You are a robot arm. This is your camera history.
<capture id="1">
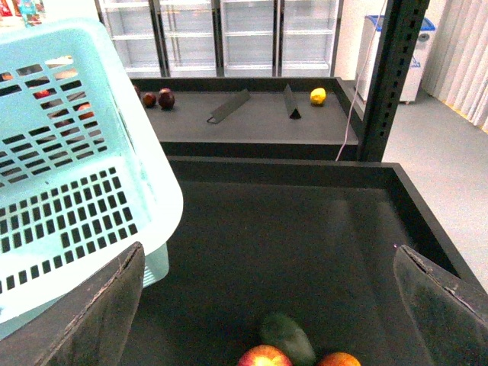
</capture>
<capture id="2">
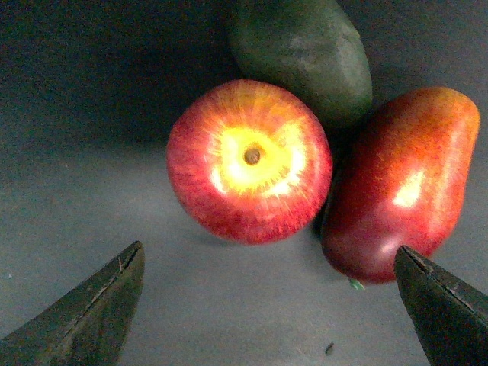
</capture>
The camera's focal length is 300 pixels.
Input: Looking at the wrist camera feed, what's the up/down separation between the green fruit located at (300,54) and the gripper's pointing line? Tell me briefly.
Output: Should be 2.1 inches up.
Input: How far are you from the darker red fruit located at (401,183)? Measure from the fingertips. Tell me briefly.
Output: 3.2 inches from the fingertips.
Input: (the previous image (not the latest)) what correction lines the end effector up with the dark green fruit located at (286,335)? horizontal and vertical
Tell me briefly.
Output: 2.1 inches right and 13.6 inches down, then it's aligned.
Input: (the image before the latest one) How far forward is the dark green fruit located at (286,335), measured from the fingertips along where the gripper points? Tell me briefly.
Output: 7.9 inches ahead.
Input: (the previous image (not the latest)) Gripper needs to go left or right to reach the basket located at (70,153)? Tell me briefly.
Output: Left, that's it.
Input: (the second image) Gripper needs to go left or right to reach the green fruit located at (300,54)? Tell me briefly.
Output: Should be right.
